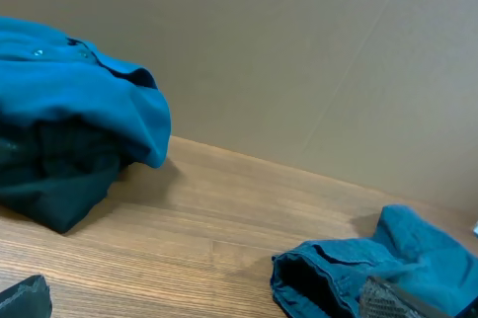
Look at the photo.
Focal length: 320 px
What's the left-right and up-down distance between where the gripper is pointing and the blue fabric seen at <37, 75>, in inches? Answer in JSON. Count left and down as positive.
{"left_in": 6.8, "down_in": -1.0}
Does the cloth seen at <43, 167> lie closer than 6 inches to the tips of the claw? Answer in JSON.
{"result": false}
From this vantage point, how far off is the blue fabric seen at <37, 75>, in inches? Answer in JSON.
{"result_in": 12.5}
